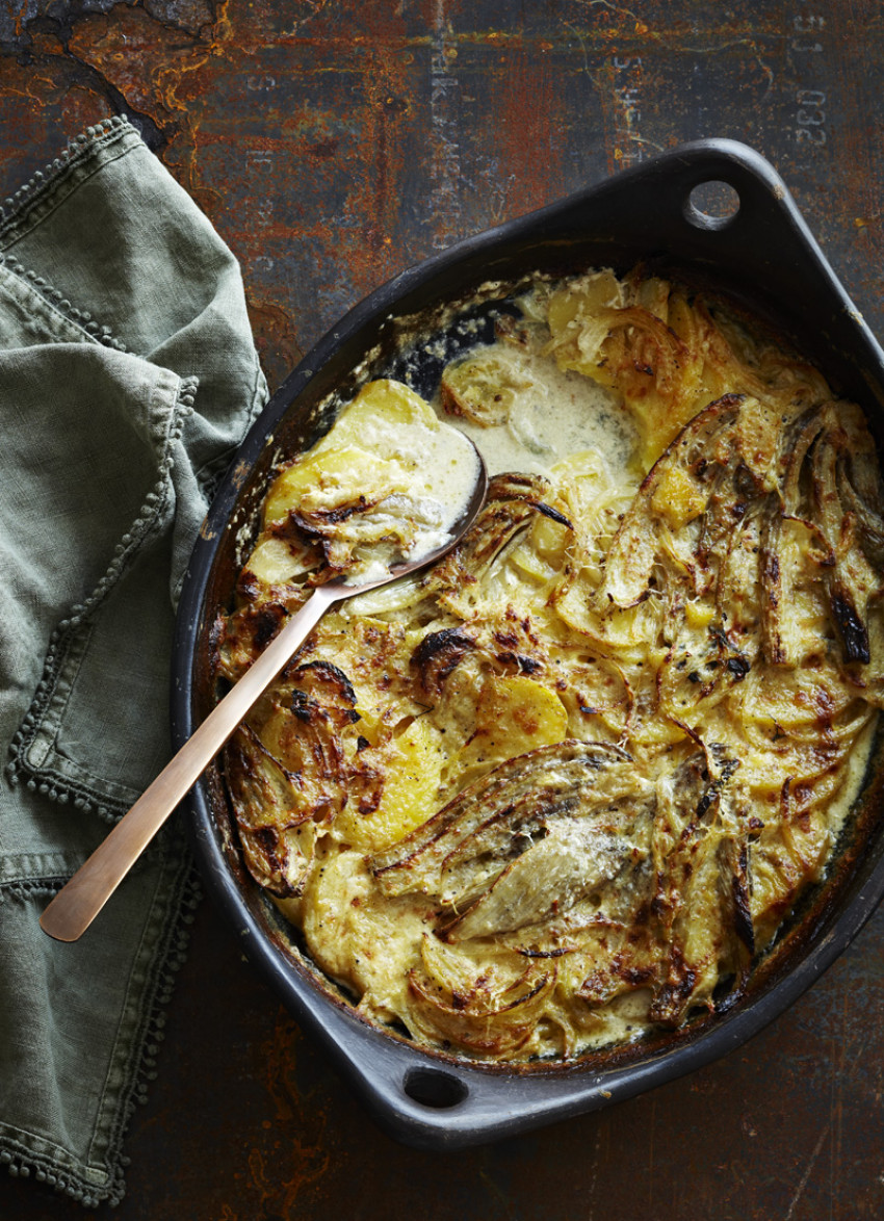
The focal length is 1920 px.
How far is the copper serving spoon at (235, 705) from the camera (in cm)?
62.2
